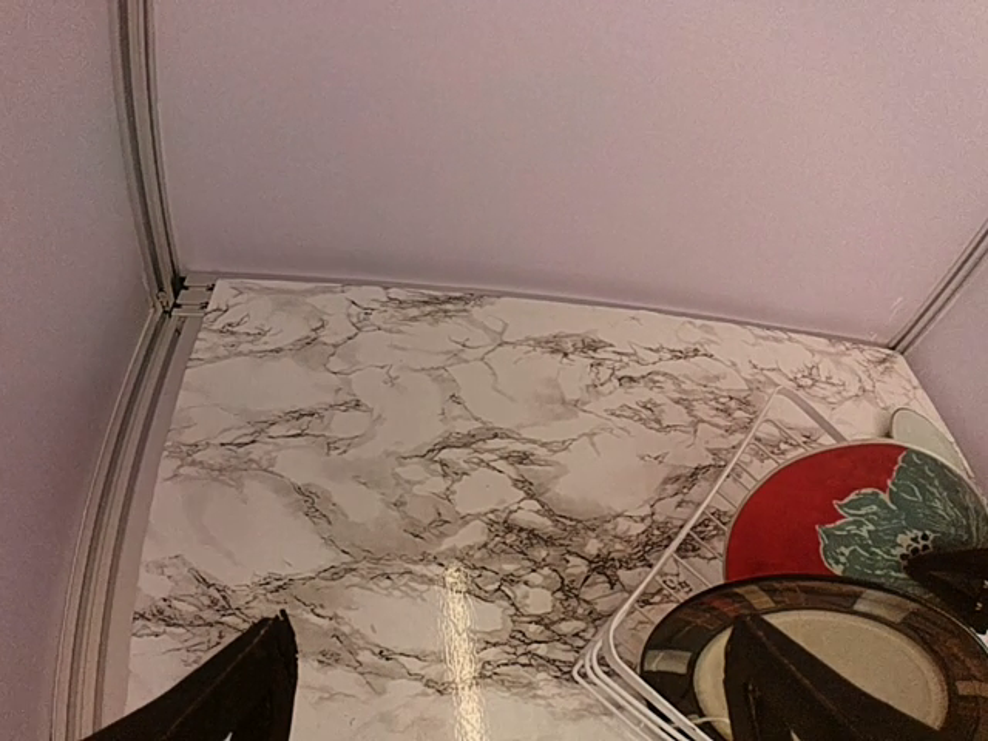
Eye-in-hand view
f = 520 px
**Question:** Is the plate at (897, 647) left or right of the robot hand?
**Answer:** Right

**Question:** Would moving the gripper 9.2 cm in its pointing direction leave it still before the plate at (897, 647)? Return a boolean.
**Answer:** False

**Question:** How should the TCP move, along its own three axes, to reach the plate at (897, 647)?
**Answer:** Right: 18.6 cm, down: 10.2 cm, forward: 4.6 cm

